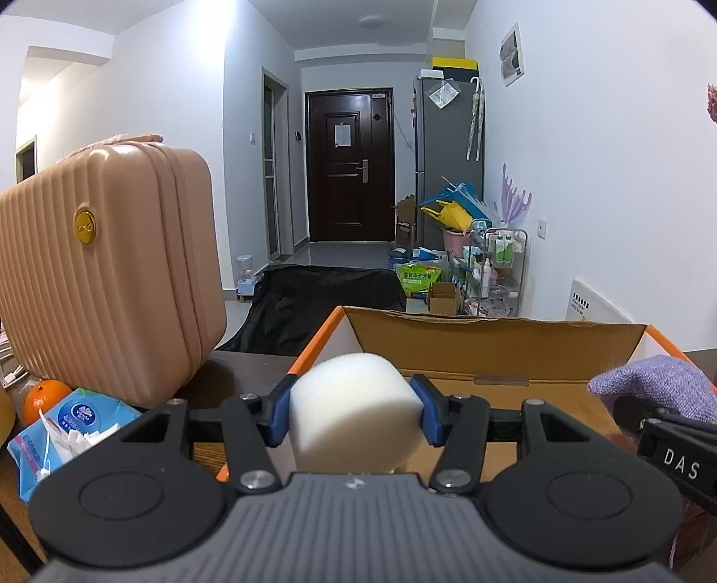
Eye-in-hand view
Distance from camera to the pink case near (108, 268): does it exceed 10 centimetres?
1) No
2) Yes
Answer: 2) Yes
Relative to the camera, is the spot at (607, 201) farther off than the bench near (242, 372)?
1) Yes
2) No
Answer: 1) Yes
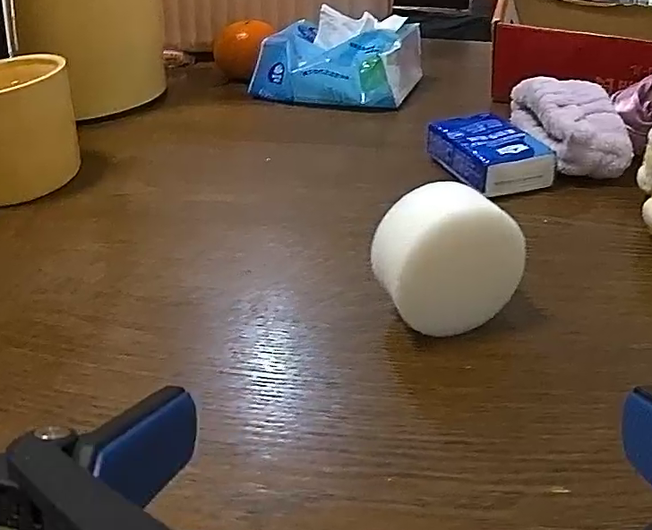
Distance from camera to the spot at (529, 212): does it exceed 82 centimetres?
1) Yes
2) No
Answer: 2) No
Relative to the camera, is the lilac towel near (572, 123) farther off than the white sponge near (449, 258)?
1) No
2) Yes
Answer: 2) Yes
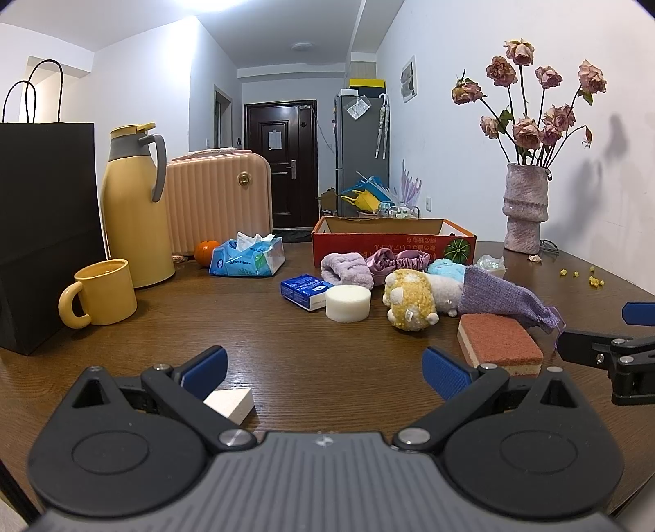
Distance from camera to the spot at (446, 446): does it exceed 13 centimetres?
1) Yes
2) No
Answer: 2) No
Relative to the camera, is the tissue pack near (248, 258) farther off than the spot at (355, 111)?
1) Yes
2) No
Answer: 2) No
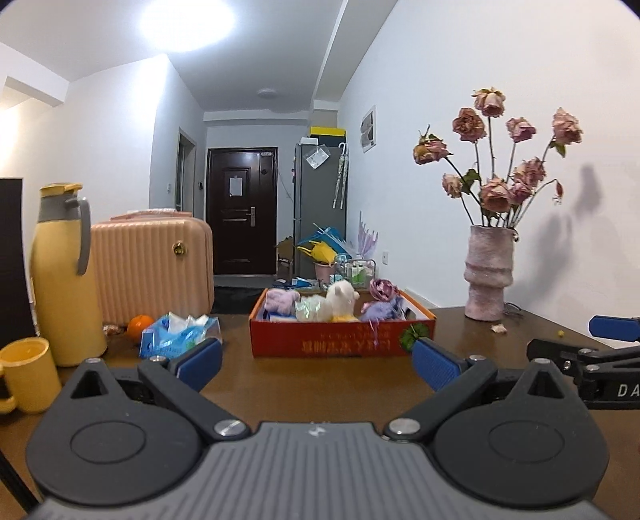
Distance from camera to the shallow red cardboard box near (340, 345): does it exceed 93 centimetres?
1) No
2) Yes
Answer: 1) No
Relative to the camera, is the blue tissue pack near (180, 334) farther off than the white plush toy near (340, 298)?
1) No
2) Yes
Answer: 1) No
